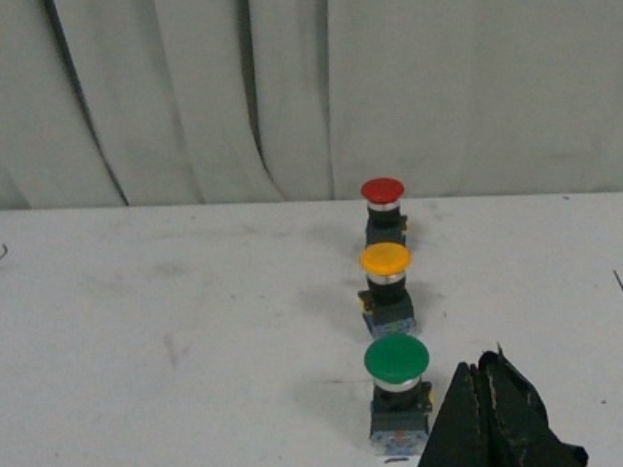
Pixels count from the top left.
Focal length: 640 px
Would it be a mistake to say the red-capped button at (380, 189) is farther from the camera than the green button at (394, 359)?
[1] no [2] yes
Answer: [1] no
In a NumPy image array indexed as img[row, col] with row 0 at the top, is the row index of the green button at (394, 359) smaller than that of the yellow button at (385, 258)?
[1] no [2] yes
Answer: [1] no
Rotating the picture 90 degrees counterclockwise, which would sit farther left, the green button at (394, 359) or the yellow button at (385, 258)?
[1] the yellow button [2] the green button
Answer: [1] the yellow button
